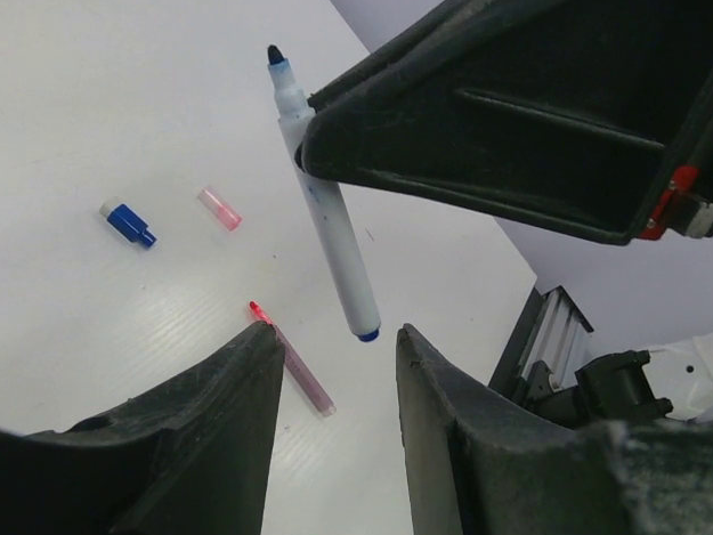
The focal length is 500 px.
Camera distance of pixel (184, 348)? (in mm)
It's 329 millimetres away.
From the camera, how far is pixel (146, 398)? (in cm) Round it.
That's 9 centimetres.
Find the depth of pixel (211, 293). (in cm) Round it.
Around 36 centimetres.
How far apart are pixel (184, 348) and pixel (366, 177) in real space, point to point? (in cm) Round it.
I'd say 26 centimetres.
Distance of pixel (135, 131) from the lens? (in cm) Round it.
Around 39 centimetres.
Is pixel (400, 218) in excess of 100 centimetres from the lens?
No.
